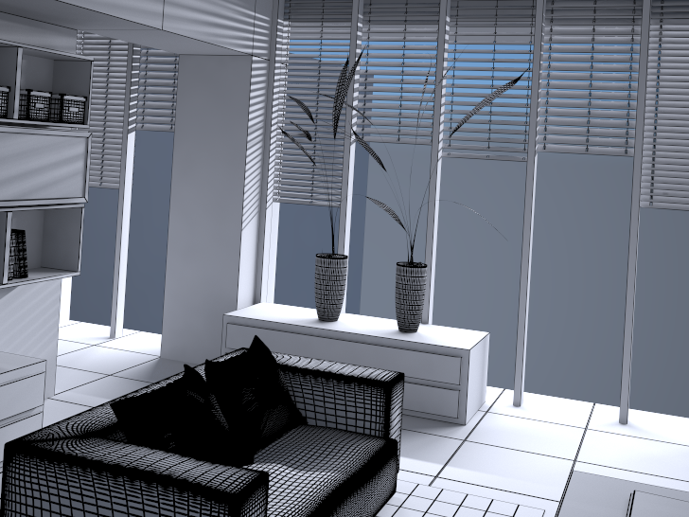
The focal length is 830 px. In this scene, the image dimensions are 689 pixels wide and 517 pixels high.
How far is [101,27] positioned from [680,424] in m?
4.30

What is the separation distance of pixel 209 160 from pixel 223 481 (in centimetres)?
363

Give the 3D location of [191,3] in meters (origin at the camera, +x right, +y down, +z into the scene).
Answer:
(-0.94, -1.56, 4.97)

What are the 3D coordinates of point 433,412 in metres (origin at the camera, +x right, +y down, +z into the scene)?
(0.54, 0.91, 5.17)

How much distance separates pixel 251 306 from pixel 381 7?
232 centimetres

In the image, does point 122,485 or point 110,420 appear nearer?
point 122,485

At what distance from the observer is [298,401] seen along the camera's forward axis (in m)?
4.03

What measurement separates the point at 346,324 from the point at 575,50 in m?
2.34

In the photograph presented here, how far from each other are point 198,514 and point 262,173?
377 centimetres

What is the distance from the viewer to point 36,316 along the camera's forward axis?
4.98m

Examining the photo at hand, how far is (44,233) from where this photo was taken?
16.1 ft

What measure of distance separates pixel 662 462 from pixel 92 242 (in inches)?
367

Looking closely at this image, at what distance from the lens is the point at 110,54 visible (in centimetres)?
669

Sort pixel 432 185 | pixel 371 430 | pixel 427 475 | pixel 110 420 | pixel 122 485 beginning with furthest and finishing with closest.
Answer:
pixel 432 185
pixel 427 475
pixel 371 430
pixel 110 420
pixel 122 485

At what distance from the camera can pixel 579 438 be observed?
5.01m

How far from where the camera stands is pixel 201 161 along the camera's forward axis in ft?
19.6

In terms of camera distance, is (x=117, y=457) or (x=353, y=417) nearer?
(x=117, y=457)

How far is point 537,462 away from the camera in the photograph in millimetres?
4589

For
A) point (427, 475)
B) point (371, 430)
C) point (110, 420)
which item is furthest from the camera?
point (427, 475)

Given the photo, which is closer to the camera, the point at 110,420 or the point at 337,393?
the point at 110,420

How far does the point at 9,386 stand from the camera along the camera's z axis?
404 centimetres

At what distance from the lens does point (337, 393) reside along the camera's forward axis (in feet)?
13.0

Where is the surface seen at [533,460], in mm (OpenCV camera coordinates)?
(1004, 1060, 4614)
